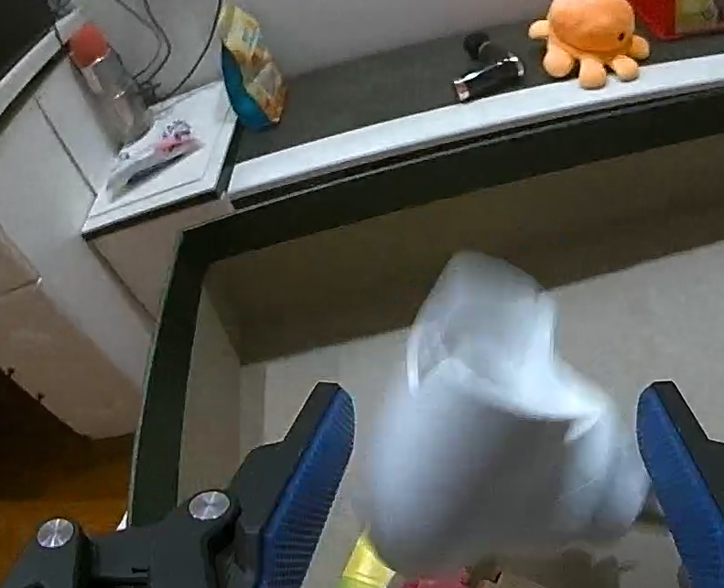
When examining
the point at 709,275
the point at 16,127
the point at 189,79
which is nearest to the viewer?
the point at 709,275

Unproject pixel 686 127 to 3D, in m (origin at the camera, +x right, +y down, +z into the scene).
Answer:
(0.113, -0.059, 0.169)

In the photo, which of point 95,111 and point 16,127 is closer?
point 16,127

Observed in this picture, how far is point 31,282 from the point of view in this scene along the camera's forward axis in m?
0.800

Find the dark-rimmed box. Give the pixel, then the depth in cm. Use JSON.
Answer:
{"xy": [173, 338], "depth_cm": 17.9}

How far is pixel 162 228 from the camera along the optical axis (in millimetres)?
908

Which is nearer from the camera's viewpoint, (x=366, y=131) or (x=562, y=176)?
(x=562, y=176)

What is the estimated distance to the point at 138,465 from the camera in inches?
5.63

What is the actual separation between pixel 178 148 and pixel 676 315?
2.990 feet

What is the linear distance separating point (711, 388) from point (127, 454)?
4.002ft

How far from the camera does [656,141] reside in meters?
0.173

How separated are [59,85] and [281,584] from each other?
1073 mm

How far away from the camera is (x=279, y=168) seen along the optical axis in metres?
0.878

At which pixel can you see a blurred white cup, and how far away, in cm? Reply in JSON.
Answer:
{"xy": [493, 449], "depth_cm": 7.6}

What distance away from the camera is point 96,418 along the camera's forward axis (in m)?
1.104

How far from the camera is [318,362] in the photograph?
0.213m

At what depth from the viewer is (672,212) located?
7.34 inches

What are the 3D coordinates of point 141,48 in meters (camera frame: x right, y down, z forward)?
(-0.484, -0.487, 1.035)

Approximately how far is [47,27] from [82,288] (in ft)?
1.668
